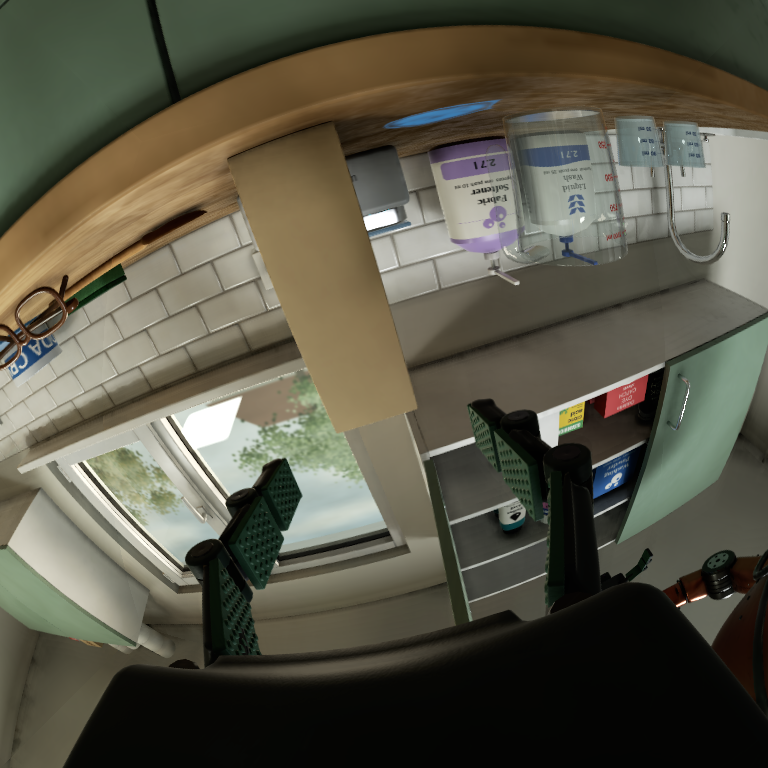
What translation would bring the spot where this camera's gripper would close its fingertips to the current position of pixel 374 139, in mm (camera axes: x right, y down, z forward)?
(-7, -258, 104)

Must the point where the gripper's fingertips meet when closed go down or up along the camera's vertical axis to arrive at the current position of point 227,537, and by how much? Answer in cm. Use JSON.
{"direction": "down", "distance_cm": 1.8}

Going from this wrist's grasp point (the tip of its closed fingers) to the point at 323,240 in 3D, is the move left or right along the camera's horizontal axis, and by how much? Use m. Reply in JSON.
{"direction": "left", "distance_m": 0.032}

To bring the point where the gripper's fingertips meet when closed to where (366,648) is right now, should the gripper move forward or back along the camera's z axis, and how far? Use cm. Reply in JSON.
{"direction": "back", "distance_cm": 12.1}

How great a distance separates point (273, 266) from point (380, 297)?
0.210ft

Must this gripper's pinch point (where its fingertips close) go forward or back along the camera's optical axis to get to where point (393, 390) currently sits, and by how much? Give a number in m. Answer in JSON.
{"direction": "forward", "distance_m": 0.071}

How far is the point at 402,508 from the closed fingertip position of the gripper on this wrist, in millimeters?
1045

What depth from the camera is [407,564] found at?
4.371ft

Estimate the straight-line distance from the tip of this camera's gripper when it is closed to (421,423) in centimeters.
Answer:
53.2

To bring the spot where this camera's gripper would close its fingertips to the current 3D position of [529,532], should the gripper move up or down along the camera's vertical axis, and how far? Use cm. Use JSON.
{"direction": "down", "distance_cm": 39.0}

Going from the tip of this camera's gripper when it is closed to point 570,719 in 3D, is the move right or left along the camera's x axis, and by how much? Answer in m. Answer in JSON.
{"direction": "right", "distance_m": 0.020}

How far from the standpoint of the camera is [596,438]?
2.672ft

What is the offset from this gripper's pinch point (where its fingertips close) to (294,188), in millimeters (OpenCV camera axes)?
(-46, -142, 0)

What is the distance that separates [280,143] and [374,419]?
183 mm

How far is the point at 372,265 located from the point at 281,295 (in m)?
0.05

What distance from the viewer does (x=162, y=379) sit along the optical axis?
78.4 cm

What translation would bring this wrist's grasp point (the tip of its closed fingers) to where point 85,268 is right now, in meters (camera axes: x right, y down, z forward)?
(-0.308, -0.158, 0.102)

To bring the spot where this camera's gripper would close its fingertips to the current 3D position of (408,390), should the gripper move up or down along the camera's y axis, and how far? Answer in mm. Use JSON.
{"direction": "up", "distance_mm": 34}

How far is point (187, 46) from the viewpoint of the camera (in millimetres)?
101

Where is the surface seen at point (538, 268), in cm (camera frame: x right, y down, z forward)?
(37.7, -28.2, 79.0)
